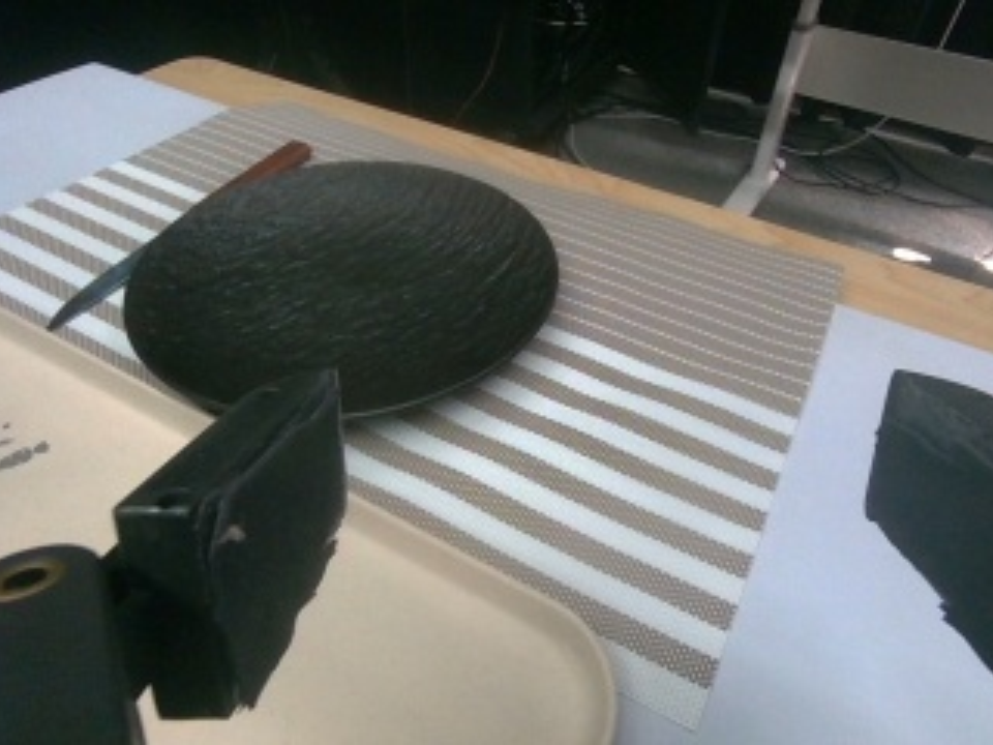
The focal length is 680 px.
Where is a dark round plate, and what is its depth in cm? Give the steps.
Pixel: (352, 287)
Opposite edges: (128, 290), (553, 290)
Apparent size = 553 - 128 = 425 px
Real size ~ 20.2 cm
Distance = focal length * real size / apparent size = 680 * 20.2 / 425 = 32.3 cm
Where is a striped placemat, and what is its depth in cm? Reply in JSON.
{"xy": [659, 408], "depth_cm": 30.9}
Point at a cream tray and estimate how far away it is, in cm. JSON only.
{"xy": [20, 467], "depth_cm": 26.7}
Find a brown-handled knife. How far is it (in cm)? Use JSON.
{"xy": [103, 287], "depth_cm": 35.0}
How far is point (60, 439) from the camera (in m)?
0.277
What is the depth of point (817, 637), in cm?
23.6
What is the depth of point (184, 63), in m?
0.610
